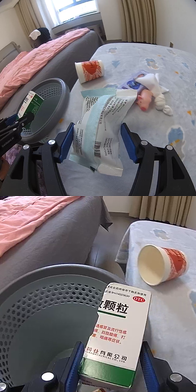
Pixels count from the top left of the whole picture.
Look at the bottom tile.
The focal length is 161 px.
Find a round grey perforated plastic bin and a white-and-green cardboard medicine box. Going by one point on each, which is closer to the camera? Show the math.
Round grey perforated plastic bin: at (19, 314), depth: about 28.5 cm
White-and-green cardboard medicine box: at (117, 338), depth: about 10.8 cm
Compare the depths: 10.8 < 28.5
Closer: white-and-green cardboard medicine box
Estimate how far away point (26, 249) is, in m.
0.334
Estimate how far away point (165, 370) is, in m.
0.085
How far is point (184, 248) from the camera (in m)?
0.405
